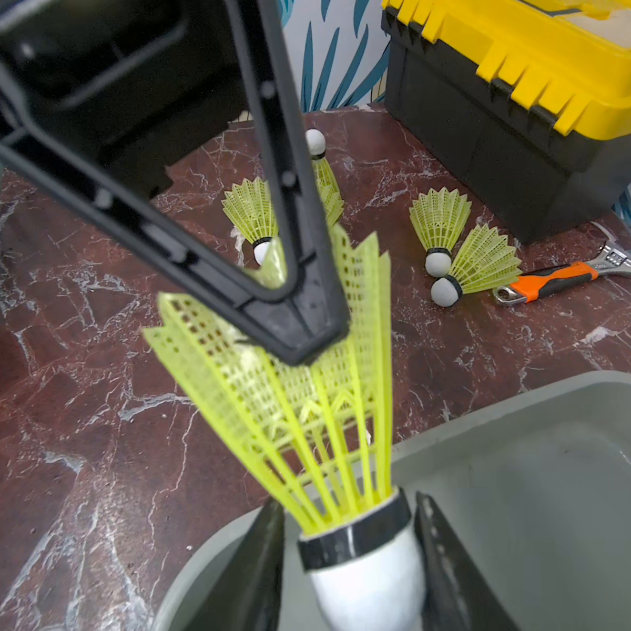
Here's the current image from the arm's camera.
Q1. For alignment with the orange-handled wrench at (560, 275), is a rightward move of the end effector required?
A1. Yes

Q2. In the approach direction, what's the distance between the fingertips and the orange-handled wrench at (560, 275)? A rough figure will do.
A2. 11 in

